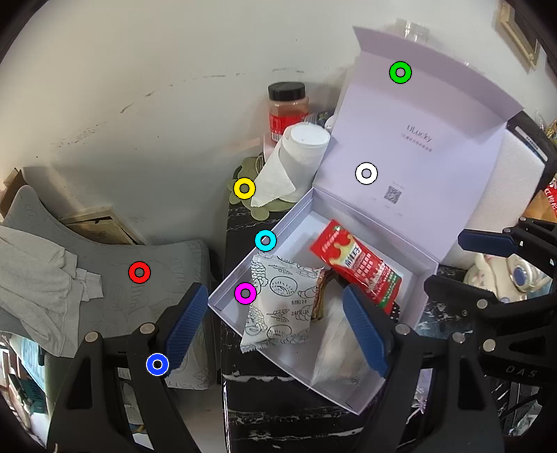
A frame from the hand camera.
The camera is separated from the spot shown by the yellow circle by 18 inches.
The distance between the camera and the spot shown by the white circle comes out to 11 inches.
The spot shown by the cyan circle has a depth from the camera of 12 inches.
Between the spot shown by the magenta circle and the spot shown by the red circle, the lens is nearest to the spot shown by the magenta circle.
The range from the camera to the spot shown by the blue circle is 2 inches.
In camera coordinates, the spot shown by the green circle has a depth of 8 inches.
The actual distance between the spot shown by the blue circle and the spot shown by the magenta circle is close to 11 inches.
